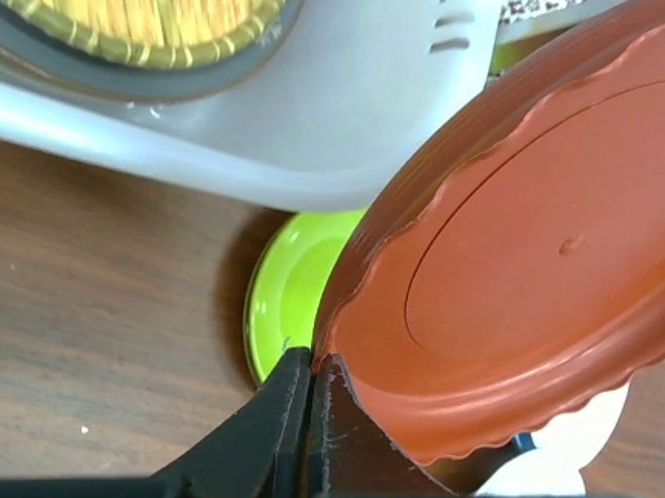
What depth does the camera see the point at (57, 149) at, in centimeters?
About 16.2 cm
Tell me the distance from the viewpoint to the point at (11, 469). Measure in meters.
About 0.284 m
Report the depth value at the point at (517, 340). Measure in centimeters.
About 19.9 cm
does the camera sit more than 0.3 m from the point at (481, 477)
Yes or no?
Yes
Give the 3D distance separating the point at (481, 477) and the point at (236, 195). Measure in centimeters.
About 41.2 cm
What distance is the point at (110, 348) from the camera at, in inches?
About 12.2 in
